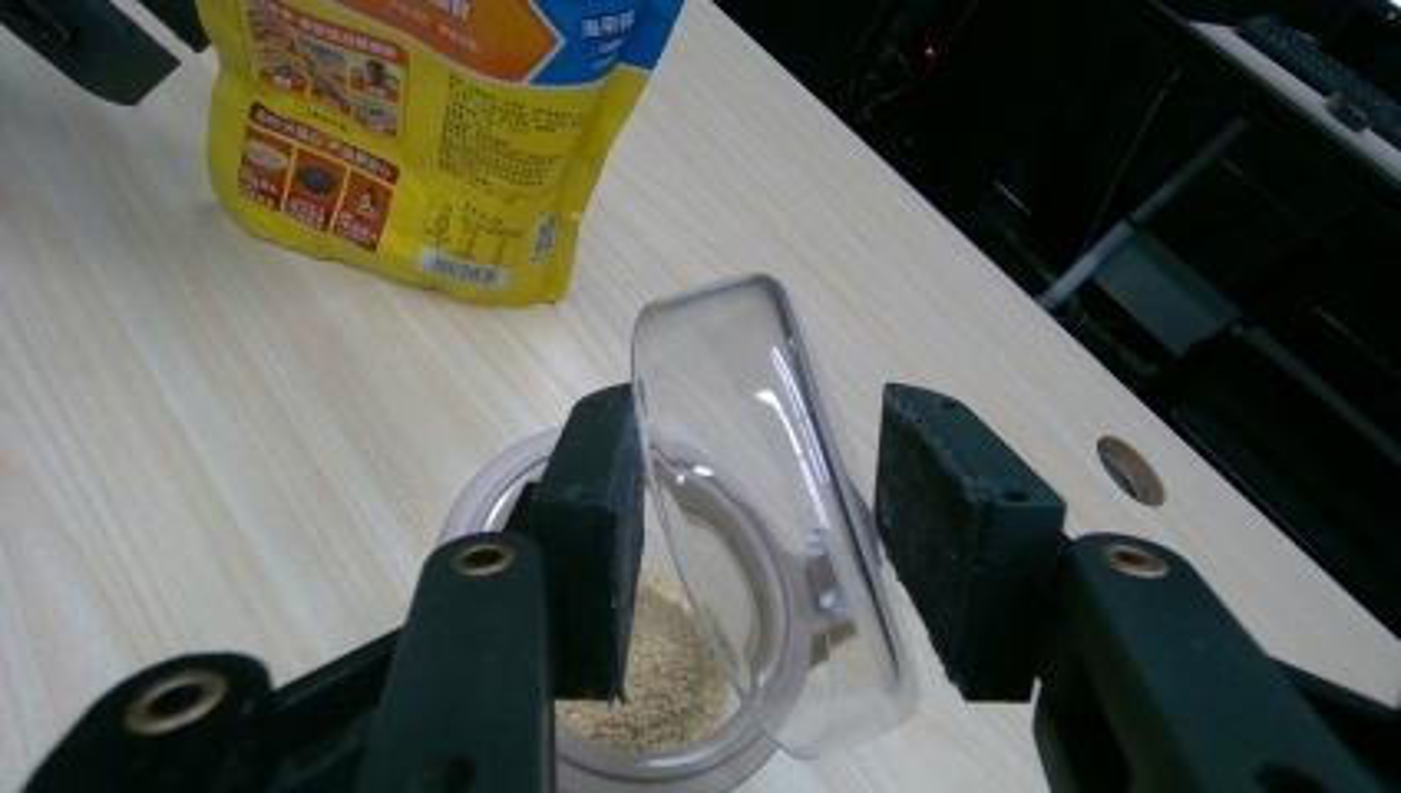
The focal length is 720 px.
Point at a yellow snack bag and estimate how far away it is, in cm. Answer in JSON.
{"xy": [414, 117], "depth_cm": 23.9}
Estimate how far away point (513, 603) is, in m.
0.06
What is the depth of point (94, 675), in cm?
17.4
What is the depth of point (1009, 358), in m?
0.45
